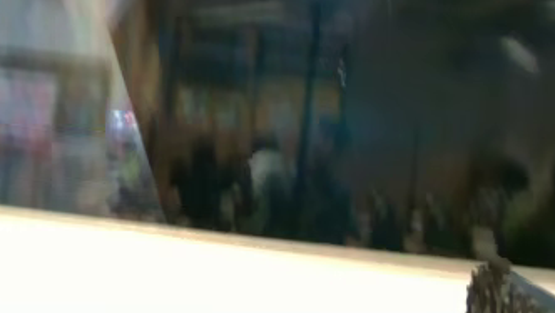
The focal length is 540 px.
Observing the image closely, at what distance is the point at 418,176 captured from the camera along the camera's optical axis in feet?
2.082

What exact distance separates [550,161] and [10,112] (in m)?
0.612

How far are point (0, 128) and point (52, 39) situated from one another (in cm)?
11.4

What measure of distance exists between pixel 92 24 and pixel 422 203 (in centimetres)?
41.9

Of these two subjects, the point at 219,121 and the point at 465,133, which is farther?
the point at 465,133

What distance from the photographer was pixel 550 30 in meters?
0.646

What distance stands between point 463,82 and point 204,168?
1.012 feet

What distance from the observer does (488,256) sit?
0.652m

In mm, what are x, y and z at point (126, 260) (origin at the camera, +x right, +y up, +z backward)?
(-159, -108, -566)

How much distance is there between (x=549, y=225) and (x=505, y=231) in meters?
0.052

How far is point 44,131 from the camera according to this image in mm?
576

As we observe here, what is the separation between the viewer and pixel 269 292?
0.588 meters

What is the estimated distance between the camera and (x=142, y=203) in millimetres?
593

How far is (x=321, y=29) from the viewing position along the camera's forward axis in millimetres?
610

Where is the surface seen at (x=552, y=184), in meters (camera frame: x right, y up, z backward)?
(0.310, -0.030, -0.659)

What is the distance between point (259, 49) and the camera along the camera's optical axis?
60.3 centimetres

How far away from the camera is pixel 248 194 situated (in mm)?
607

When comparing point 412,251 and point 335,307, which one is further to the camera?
point 412,251

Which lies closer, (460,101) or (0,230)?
(0,230)

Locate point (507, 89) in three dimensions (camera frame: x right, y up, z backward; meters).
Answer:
(0.259, 0.078, -0.644)

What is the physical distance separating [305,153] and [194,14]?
0.649 feet
